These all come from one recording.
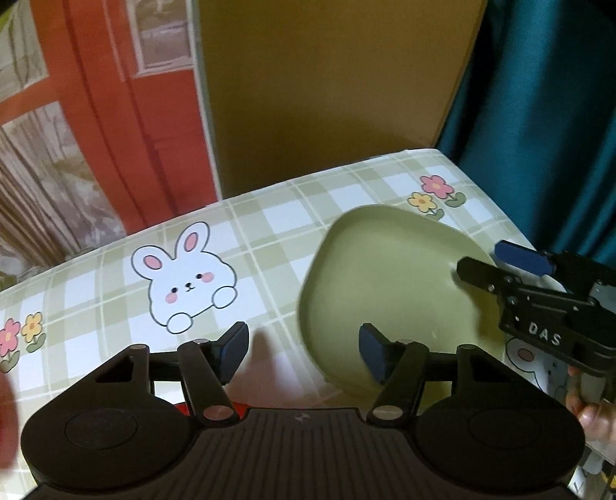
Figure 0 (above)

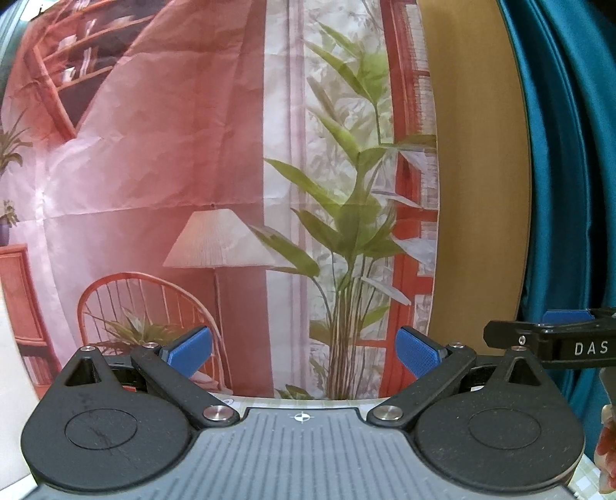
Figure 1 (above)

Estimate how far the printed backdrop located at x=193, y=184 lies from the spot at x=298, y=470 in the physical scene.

59.2 centimeters

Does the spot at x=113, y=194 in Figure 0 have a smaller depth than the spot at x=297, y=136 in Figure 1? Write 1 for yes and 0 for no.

1

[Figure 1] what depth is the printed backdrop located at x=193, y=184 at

55.4 centimeters

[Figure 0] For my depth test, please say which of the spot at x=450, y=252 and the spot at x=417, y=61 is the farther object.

The spot at x=417, y=61

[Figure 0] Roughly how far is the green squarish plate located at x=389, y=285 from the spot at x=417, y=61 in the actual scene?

26.7 centimeters

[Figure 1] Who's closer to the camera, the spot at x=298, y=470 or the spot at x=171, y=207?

The spot at x=298, y=470

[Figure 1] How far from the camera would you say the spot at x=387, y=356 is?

69.0 centimeters

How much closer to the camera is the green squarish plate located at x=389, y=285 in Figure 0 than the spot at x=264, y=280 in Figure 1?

42.9 centimeters

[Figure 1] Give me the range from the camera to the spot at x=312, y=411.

6.2 centimeters

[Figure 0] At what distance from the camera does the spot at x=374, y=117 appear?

32.5 centimeters

